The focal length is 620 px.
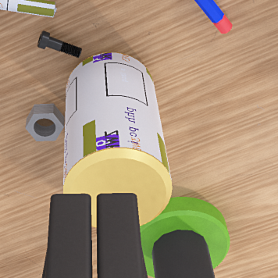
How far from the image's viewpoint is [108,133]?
1.203ft

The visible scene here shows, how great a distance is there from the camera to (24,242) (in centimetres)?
56.0

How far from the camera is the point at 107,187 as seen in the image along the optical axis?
1.203ft

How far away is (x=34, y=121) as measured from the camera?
46.5cm

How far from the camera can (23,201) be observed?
530 mm

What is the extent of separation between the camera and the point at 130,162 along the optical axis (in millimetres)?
357

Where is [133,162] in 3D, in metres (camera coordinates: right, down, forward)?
(-0.003, 0.014, 0.357)

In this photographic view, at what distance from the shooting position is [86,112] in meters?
0.393

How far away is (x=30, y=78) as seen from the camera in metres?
0.458

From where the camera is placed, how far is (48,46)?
0.433 metres
